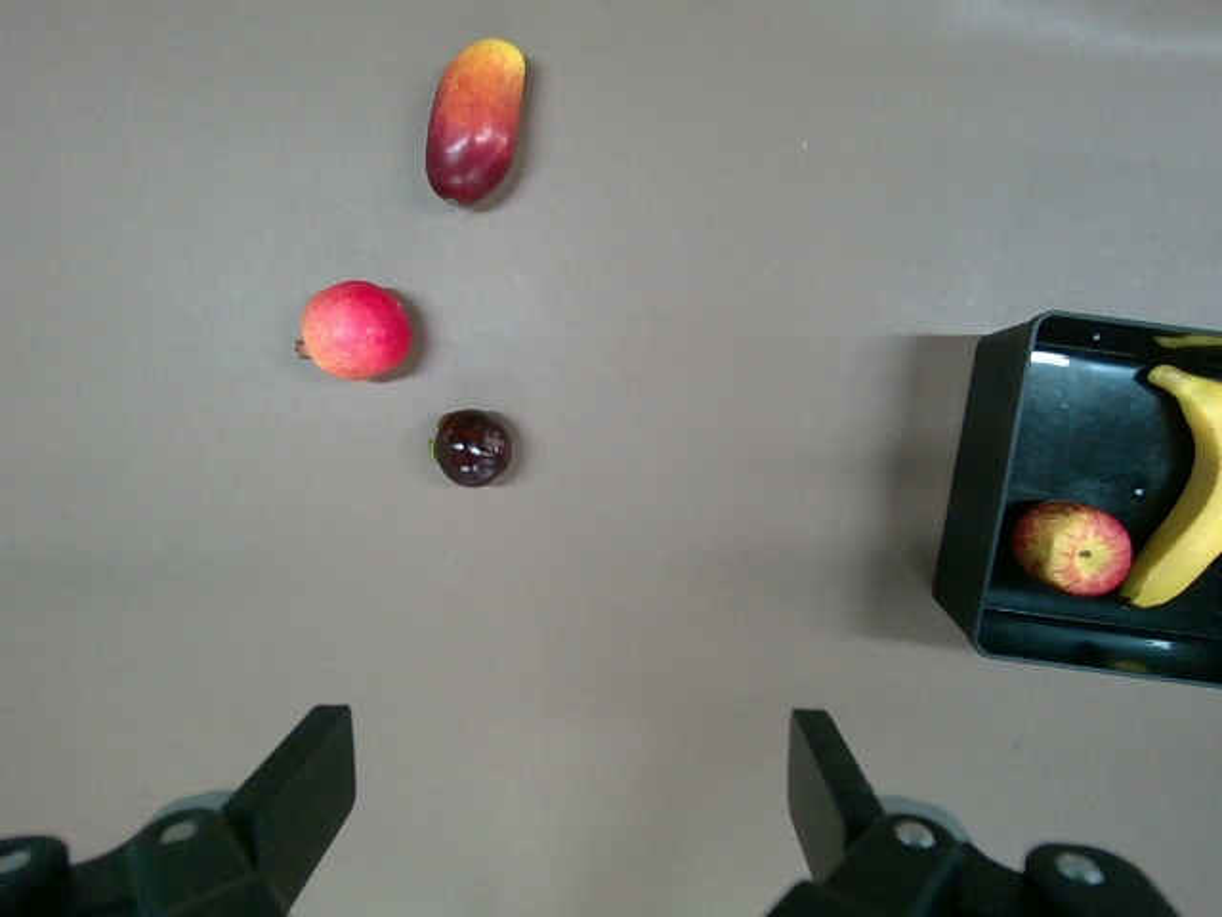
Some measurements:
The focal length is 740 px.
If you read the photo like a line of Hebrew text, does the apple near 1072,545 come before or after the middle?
before
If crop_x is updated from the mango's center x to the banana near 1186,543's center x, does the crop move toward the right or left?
right
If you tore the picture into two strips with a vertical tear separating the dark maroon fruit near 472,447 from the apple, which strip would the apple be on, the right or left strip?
right
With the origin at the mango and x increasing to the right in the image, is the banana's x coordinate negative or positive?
positive
